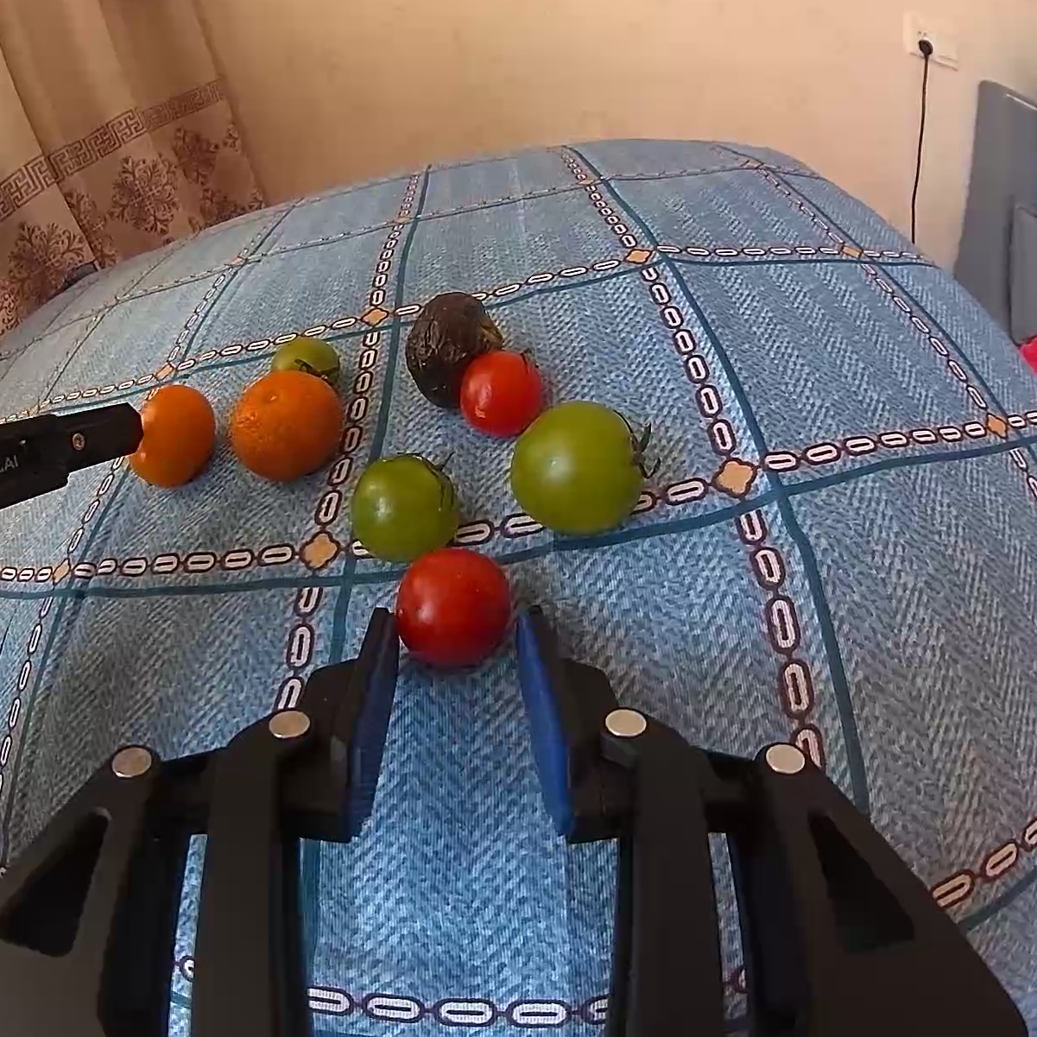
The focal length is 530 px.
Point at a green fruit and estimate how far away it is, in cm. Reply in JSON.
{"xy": [311, 356], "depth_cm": 19.7}
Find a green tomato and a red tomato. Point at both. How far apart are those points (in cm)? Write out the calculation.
Green tomato: pixel (401, 500), depth ≈ 13.7 cm
Red tomato: pixel (454, 594), depth ≈ 11.6 cm
Gap in the image plane ≈ 2.4 cm
Depth gap = 13.7 − 11.6 = 2.1 cm
Distance = √(gap in the image plane² + depth gap²) = √(2.4² + 2.1²) = 3.2 cm
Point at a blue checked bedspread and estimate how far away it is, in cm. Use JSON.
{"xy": [882, 563], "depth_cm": 10.7}
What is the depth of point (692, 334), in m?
0.183
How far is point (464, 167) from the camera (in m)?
0.401
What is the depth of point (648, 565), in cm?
13.1
